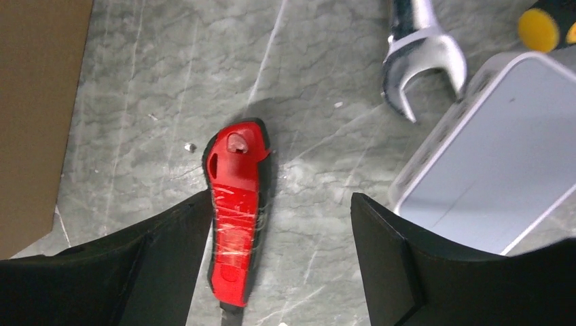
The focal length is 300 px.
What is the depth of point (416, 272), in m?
0.07
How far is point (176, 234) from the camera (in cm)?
10.6
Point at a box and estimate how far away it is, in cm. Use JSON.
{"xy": [43, 25], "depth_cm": 14.5}
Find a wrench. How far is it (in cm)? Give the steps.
Position in the image: (422, 49)
Opposite edges: (385, 59), (465, 63)
Apparent span = sqrt((465 - 385)^2 + (63 - 59)^2) = 80 px
True span ≈ 4.0 cm
Distance = focal length * true span / apparent span = 300 * 4.0 / 80 = 15.0 cm
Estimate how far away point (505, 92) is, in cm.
13.7
